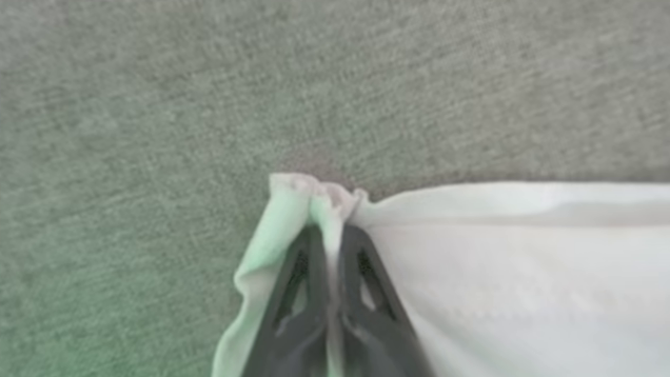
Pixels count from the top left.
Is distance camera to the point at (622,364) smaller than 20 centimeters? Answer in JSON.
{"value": true}

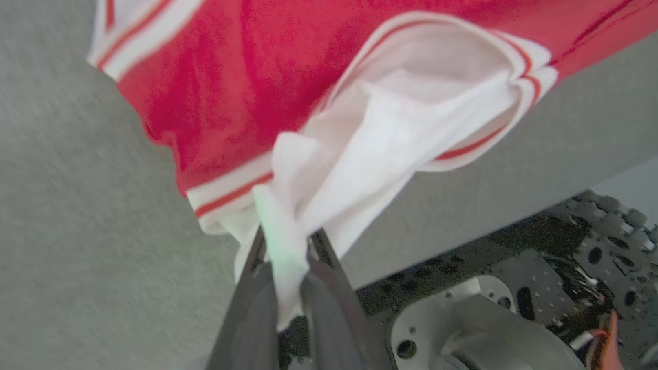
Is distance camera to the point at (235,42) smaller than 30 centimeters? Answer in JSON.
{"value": true}

